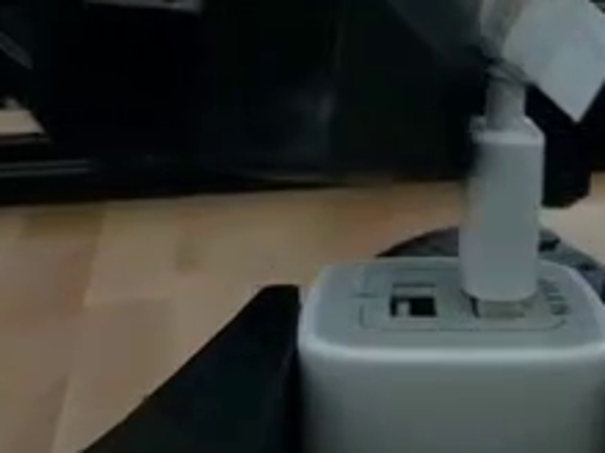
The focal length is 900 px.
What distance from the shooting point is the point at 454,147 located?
94 millimetres

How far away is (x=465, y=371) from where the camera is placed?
0.271 feet

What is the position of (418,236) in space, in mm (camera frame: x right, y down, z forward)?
(65, 5, 501)

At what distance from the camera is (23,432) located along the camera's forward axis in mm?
372

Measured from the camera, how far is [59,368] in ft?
1.35

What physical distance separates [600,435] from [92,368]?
13.83 inches

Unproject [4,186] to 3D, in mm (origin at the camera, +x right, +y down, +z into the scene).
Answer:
(-184, -26, 570)

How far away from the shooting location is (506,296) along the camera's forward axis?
0.297ft

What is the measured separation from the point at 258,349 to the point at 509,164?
0.100 feet

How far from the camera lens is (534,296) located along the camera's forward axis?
0.303 feet

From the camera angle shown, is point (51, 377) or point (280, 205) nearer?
point (51, 377)

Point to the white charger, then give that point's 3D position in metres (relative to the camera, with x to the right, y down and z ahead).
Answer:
(459, 393), at (0.014, 0.015, 0.083)

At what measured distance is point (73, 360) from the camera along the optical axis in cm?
41.7

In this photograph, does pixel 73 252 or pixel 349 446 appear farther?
pixel 73 252

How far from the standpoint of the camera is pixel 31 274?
0.49 metres

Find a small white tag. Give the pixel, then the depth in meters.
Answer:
[562, 48], 0.086 meters

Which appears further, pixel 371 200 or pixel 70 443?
pixel 371 200

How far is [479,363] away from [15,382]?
353 millimetres

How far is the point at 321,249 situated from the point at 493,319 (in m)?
0.42
